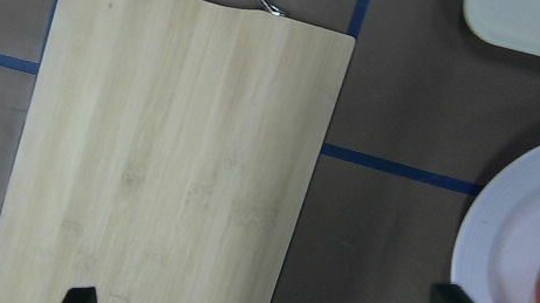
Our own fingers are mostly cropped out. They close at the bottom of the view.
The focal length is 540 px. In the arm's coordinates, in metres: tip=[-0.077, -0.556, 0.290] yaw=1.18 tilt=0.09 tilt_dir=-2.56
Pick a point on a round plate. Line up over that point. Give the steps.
Round plate: at (524, 226)
Where the gripper would land: (261, 153)
Gap right in the image ≈ 0.211 m
Gap up in the image ≈ -0.062 m
Image right, in the arm's axes = (cos(yaw), sin(yaw)) = (cos(1.18), sin(1.18)) = (0.381, 0.925)
Image up, in the arm's axes = (-sin(yaw), cos(yaw)) = (-0.925, 0.381)
Move = gap right × image right + gap up × image up = 0.211 × (0.381, 0.925) + (-0.062) × (-0.925, 0.381) = (0.138, 0.172) m
Target = tip + move = (-0.077, -0.556) + (0.138, 0.172) = (0.061, -0.384) m
Length of the move = √(0.138² + 0.172²) = 0.221 m
Lined up before moving (within 0.02 m)? 0.221 ≥ 0.02, so no
